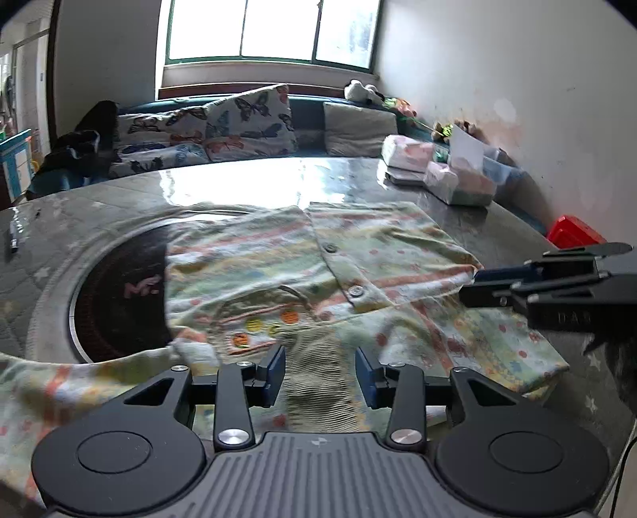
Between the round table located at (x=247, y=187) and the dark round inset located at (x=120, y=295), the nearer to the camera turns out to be the dark round inset.
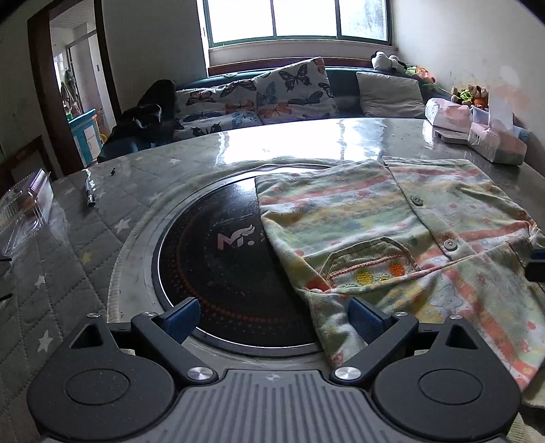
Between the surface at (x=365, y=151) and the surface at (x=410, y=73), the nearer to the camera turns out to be the surface at (x=365, y=151).
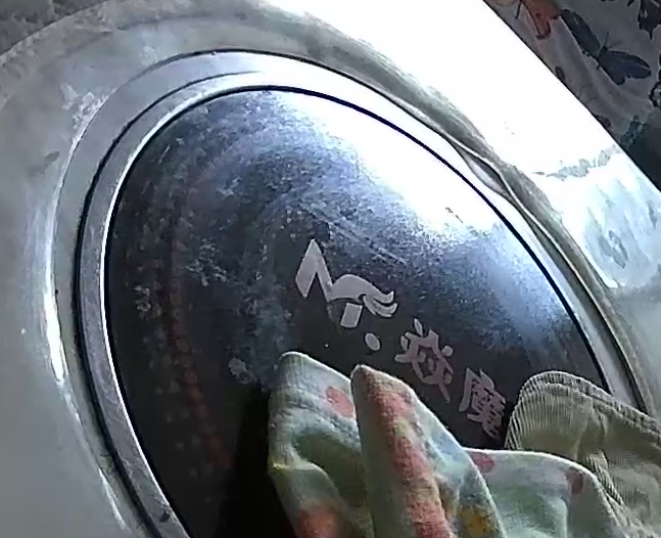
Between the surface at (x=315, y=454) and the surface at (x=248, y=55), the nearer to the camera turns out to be the surface at (x=315, y=454).
